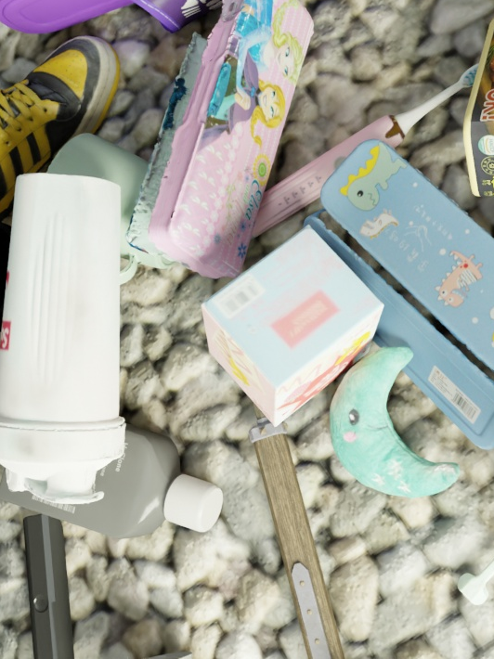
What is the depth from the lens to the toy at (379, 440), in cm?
59.0
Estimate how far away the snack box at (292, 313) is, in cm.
58.4
